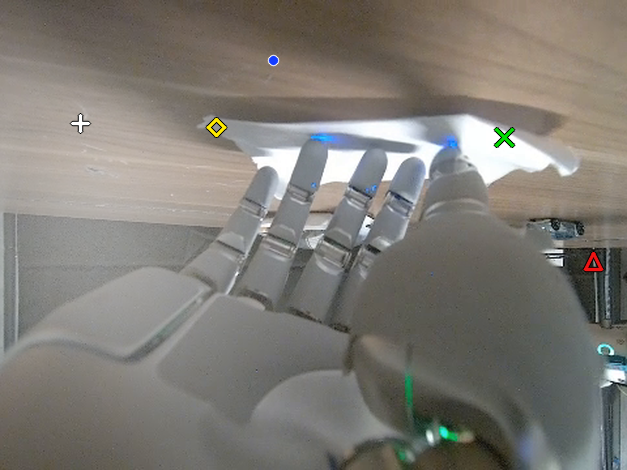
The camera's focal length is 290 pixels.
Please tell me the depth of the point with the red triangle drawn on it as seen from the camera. 879 millimetres
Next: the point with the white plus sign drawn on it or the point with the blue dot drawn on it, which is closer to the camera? The point with the blue dot drawn on it
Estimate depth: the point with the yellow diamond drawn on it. 147 millimetres
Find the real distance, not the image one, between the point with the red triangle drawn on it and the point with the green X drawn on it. 1107 millimetres
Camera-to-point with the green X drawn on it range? 129 millimetres
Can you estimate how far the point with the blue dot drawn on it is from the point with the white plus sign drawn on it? 120 millimetres
